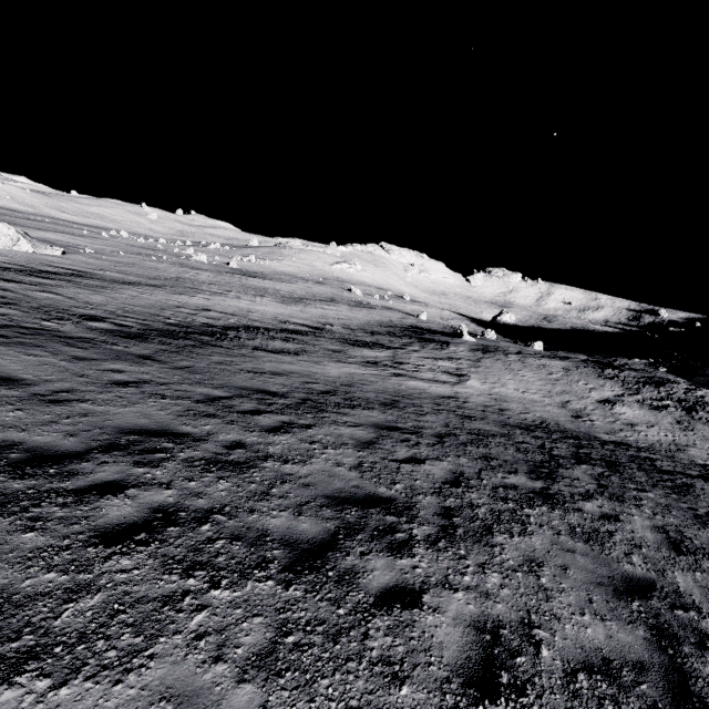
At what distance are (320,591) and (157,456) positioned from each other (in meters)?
3.62

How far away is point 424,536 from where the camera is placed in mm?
5359

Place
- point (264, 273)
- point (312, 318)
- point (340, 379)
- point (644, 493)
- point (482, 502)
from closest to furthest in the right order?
point (482, 502) → point (644, 493) → point (340, 379) → point (312, 318) → point (264, 273)

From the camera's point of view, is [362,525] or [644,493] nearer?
[362,525]

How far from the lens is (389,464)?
24.9 feet

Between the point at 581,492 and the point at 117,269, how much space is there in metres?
40.4

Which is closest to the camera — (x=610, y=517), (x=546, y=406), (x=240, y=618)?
(x=240, y=618)

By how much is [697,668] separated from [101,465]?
8.03m

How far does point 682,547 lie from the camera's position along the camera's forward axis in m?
6.74

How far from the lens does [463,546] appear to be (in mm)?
5324

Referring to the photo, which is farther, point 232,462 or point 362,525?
point 232,462

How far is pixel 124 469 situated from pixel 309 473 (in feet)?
9.58

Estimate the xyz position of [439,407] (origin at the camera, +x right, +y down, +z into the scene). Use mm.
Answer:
(3272, 2032, 13688)

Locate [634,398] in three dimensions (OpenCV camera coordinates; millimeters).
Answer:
(16472, 2577, 20875)

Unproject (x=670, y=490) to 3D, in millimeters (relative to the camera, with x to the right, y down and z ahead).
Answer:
(8755, 3756, 9812)

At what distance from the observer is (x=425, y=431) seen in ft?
34.1

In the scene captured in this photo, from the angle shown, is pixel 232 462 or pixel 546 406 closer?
pixel 232 462

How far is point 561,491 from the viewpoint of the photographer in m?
8.20

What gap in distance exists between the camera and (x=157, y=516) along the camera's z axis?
4.52 m

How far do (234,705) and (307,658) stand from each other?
2.24ft

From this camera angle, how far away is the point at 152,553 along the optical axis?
3.93m

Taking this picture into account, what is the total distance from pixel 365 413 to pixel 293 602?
723 cm

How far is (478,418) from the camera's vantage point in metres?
13.3
